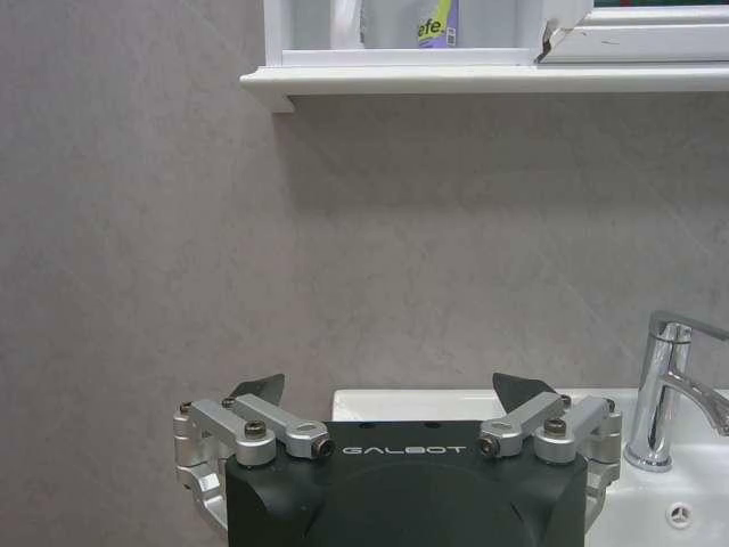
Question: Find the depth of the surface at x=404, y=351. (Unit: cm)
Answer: Measured from the camera, the surface at x=404, y=351 is 60.7 cm away.

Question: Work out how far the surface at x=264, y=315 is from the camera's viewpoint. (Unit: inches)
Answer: Along the camera's viewing axis, the surface at x=264, y=315 is 23.8 in out.

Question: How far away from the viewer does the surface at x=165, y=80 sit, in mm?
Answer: The surface at x=165, y=80 is at a depth of 558 mm.

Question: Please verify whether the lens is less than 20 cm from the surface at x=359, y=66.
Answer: No

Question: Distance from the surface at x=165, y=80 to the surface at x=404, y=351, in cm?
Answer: The 3D distance between the surface at x=404, y=351 and the surface at x=165, y=80 comes to 46.4 cm.

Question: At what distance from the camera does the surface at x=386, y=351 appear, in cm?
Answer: The surface at x=386, y=351 has a depth from the camera of 60.8 cm.

